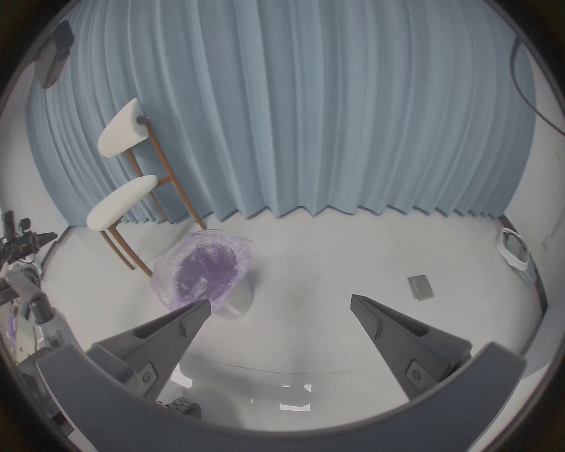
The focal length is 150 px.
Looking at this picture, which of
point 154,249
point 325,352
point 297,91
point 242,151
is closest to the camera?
point 325,352

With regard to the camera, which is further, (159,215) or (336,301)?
(159,215)

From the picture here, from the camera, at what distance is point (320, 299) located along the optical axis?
54.1 cm

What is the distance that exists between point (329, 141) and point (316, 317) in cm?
70.6

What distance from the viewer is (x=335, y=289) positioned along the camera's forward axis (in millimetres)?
560

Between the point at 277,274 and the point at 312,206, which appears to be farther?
the point at 312,206

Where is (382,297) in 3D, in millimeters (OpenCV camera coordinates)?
(404, 282, 501)

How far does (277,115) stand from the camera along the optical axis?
52.0 centimetres

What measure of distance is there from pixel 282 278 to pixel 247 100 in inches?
30.64

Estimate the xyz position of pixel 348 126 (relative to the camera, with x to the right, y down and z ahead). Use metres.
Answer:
(0.282, -0.426, 0.537)

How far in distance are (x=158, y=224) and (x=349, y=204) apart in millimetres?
1359

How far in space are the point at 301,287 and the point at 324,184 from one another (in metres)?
0.495

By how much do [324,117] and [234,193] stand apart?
1.940 ft

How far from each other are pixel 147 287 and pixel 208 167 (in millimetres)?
736

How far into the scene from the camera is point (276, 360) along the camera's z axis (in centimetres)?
39.9

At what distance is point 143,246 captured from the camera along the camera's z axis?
839 millimetres

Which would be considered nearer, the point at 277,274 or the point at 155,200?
the point at 277,274

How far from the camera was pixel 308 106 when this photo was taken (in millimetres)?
506

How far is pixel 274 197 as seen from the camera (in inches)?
30.94

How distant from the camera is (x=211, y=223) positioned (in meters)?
0.933

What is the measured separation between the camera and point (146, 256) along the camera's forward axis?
778 mm

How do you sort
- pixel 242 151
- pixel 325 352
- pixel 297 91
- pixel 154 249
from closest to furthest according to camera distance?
pixel 325 352
pixel 297 91
pixel 242 151
pixel 154 249

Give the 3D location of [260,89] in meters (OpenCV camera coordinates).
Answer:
(-0.077, -0.505, 0.433)
